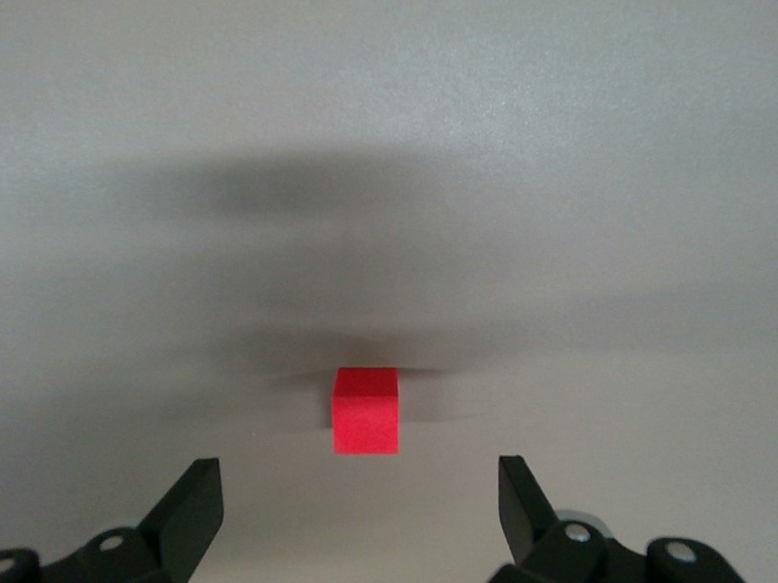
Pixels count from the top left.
> How far is the fingertip position from the red cube?
8.2 cm
